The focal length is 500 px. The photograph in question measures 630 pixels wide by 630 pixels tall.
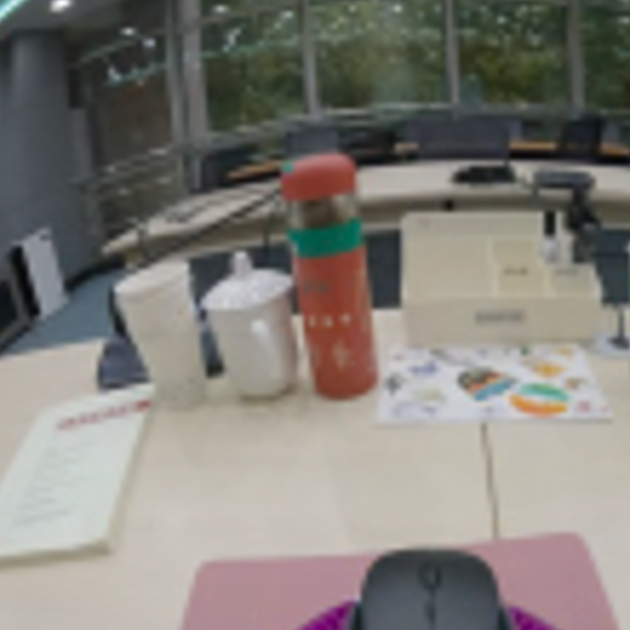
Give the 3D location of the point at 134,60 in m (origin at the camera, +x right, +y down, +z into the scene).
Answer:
(-2.073, -2.803, 4.558)

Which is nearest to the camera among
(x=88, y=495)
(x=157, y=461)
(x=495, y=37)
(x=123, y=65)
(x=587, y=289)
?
(x=88, y=495)

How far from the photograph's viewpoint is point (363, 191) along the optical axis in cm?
169.4

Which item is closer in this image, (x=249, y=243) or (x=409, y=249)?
(x=409, y=249)

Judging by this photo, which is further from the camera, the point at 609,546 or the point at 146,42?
the point at 146,42

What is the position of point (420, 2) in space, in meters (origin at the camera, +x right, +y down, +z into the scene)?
(0.808, -3.227, 4.249)

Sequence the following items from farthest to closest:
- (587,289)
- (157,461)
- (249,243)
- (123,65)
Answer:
(123,65), (249,243), (587,289), (157,461)

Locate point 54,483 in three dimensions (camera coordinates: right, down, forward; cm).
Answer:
(-26.5, 14.3, 42.2)

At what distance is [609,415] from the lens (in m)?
0.377

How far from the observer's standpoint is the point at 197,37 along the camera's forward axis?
14.887 feet

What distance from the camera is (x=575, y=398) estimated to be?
410mm

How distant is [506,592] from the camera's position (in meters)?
0.242

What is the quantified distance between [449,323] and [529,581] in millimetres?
324

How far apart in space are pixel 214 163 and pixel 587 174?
3.414 metres

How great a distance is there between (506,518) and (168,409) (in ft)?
1.209

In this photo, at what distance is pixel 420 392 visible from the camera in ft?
1.533

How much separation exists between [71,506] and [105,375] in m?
0.238

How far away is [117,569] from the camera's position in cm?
32.2

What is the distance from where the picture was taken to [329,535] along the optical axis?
0.320 m

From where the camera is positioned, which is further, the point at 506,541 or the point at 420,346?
the point at 420,346

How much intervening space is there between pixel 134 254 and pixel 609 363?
1.732 metres

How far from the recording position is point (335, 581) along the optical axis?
279mm

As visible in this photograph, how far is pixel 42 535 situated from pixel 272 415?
25.0cm
